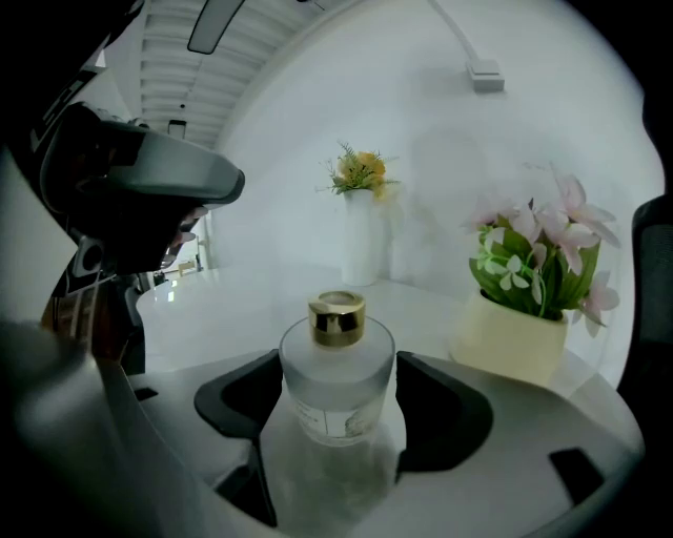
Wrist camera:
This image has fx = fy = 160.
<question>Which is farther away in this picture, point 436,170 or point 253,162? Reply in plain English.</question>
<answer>Of point 436,170 and point 253,162, the one with the larger depth is point 253,162.</answer>
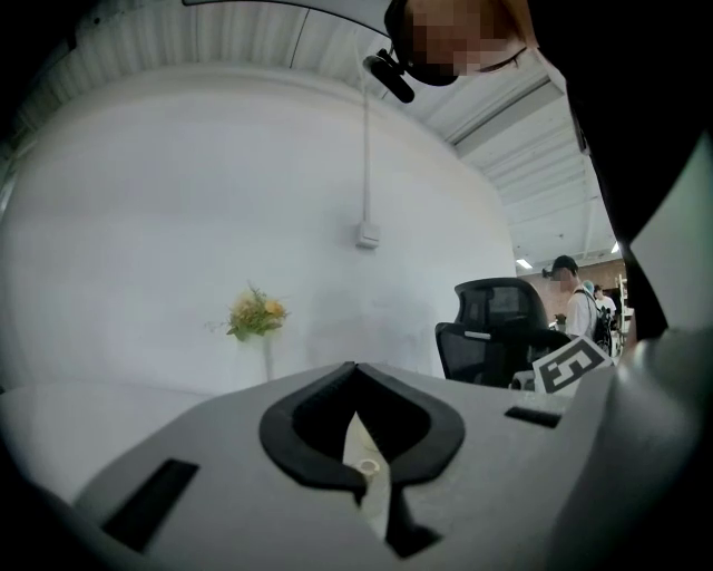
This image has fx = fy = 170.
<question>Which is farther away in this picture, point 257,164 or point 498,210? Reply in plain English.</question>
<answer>Of point 257,164 and point 498,210, the one with the larger depth is point 498,210.</answer>
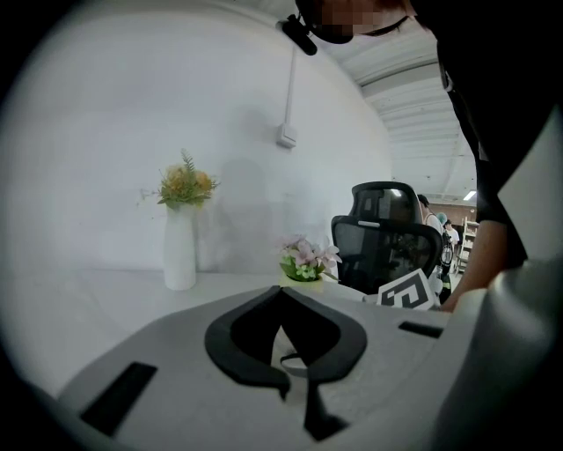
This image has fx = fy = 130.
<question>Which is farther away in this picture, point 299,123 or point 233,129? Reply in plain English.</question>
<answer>Of point 299,123 and point 233,129, the one with the larger depth is point 299,123.</answer>
